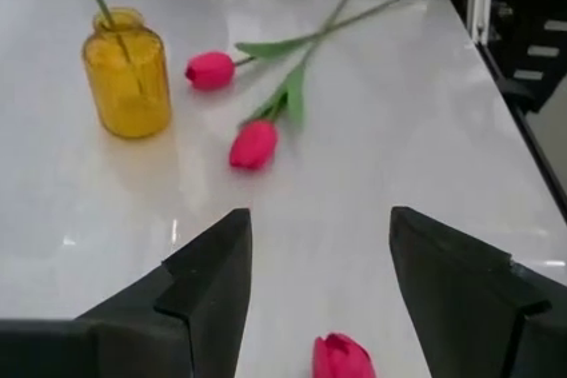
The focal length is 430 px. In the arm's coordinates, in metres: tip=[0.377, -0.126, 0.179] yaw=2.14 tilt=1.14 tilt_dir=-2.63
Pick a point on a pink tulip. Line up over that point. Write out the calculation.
Pink tulip: pixel (344, 374)
Spot straight below the gripper: below the image
Error right in the image ≈ 0.044 m
Error up in the image ≈ 0.016 m
Image right, in the arm's axes = (cos(yaw), sin(yaw)) = (cos(2.14), sin(2.14)) = (-0.539, 0.842)
Image up, in the arm's axes = (-sin(yaw), cos(yaw)) = (-0.842, -0.539)
Move = error right · image right + error up · image up = 0.044 · (-0.539, 0.842) + 0.016 · (-0.842, -0.539) = (-0.037, 0.028) m
Target = tip + move = (0.377, -0.126) + (-0.037, 0.028) = (0.340, -0.098) m
Length of the move = √((-0.037)² + 0.028²) = 0.046 m
Lined up already (within 0.02 m)? 0.046 ≥ 0.02, so no
